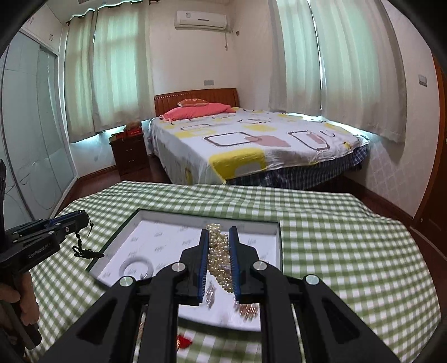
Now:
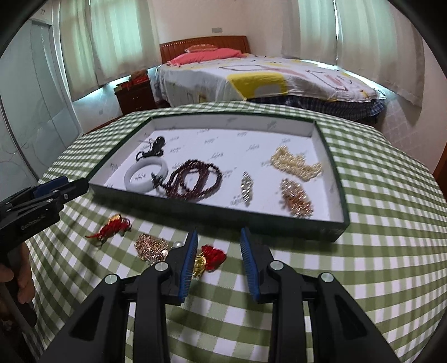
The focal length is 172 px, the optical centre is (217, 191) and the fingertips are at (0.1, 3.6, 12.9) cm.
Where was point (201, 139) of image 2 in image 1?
[180, 239]
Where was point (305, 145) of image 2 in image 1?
[269, 245]
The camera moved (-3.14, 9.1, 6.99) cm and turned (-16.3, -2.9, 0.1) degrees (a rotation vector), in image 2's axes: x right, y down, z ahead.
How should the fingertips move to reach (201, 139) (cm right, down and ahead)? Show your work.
Same point in image 1: (180, 239)
Lens distortion: too large to triangulate
Estimated depth ≈ 28.9 cm
Right of the camera ≈ -2.7 cm
Down from the camera ≈ -9.2 cm
From the fingertips = (right, down, depth) - fingertips = (-2.7, -9.2, 28.9) - (0.1, 3.6, 12.9) = (-2.8, -12.8, 16.0) cm
Is that point where the fingertips would close? no
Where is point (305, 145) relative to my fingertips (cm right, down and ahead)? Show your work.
Same point in image 1: (269, 245)
Lens distortion: too large to triangulate
Estimated depth ≈ 24.8 cm
Right of the camera ≈ 14.4 cm
Down from the camera ≈ -7.6 cm
From the fingertips = (right, down, depth) - fingertips = (14.4, -7.6, 24.8) - (0.1, 3.6, 12.9) = (14.3, -11.2, 11.9) cm
Is that point where the fingertips would close? no
